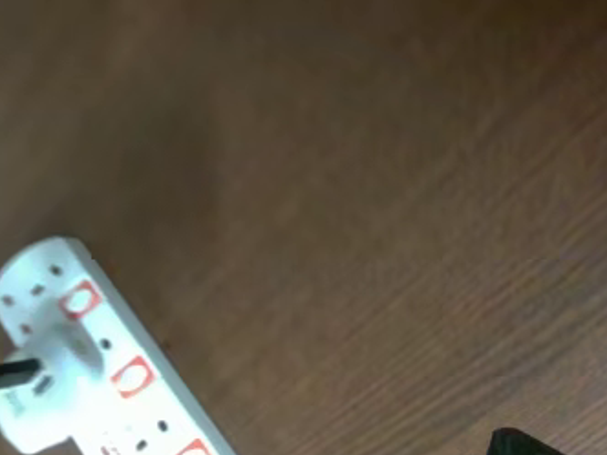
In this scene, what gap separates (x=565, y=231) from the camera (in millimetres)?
279

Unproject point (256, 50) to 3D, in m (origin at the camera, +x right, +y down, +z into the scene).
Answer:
(-0.027, -0.098, 0.329)

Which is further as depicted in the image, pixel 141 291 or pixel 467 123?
pixel 141 291

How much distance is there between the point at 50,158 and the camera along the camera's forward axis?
0.367 meters

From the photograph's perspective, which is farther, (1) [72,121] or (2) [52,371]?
(1) [72,121]

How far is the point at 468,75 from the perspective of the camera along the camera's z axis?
0.296m

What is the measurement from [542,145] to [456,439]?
13.8cm

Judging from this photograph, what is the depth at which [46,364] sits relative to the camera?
283 millimetres

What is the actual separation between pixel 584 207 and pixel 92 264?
9.95 inches

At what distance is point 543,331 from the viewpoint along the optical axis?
278 millimetres

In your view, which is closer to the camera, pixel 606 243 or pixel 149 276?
pixel 606 243

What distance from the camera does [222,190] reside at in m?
0.329

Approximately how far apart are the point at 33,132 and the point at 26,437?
19.6 centimetres

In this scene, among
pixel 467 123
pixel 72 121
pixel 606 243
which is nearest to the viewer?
pixel 606 243

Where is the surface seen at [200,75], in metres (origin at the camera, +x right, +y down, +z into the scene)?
(-0.060, -0.088, 0.339)

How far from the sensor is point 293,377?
0.308m

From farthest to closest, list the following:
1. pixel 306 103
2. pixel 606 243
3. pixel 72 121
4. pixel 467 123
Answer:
1. pixel 72 121
2. pixel 306 103
3. pixel 467 123
4. pixel 606 243

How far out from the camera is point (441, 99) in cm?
29.9

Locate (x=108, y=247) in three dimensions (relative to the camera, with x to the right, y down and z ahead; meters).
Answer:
(-0.118, 0.012, 0.348)

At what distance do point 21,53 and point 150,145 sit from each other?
0.129 meters

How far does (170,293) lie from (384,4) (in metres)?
0.191

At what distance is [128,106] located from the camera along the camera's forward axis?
351 mm

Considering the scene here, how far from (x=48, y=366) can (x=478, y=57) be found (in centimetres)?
25.7
